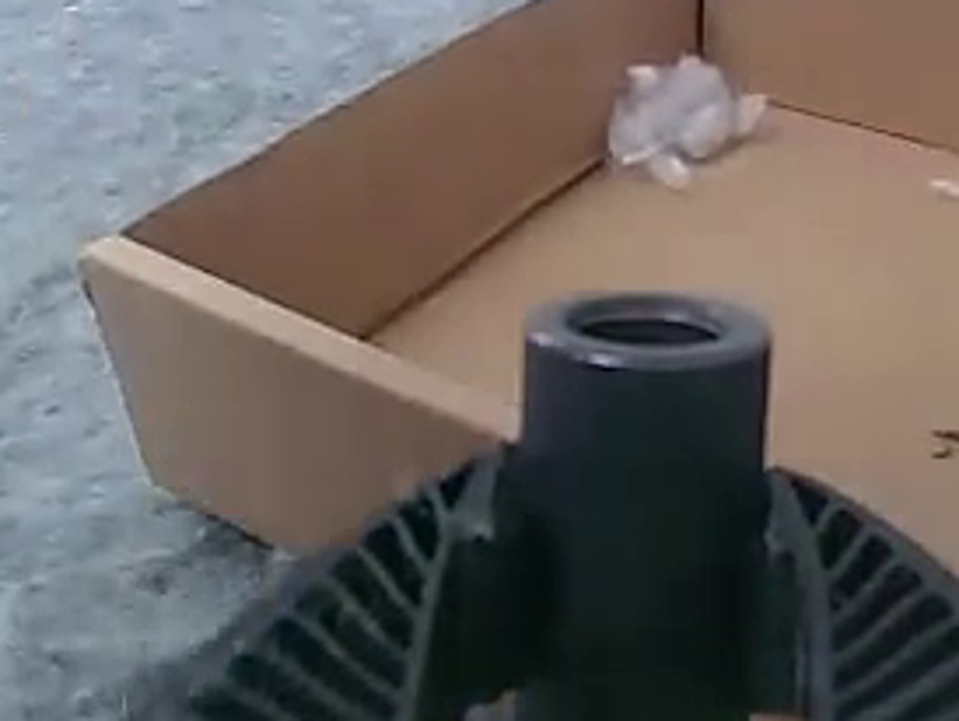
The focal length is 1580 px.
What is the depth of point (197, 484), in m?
0.226
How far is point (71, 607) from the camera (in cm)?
22.2
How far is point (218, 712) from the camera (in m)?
0.093
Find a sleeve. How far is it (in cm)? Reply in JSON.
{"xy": [642, 509], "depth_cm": 11.7}
